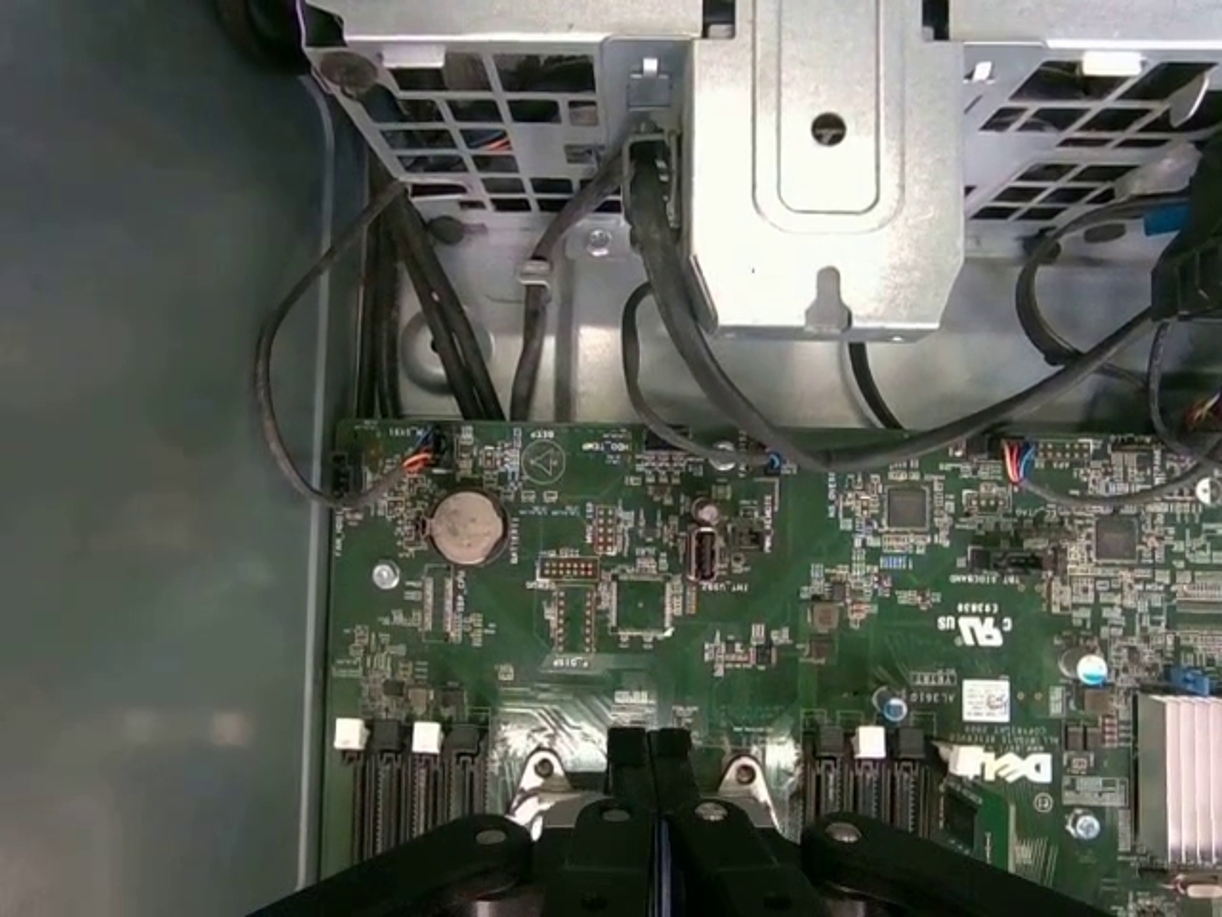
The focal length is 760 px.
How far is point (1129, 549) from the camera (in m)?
0.21
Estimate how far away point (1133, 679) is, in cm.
20.7
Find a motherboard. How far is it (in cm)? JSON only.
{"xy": [936, 650], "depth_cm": 20.9}
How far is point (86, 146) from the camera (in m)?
0.12
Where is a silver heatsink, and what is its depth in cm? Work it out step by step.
Position in the image: (1177, 726)
Opposite edges: (1179, 698), (1179, 862)
Apparent span = 862 - 698 = 164 px
Actual span ≈ 4.3 cm
Distance = focal length · actual span / apparent span = 760 · 4.3 / 164 = 19.9 cm
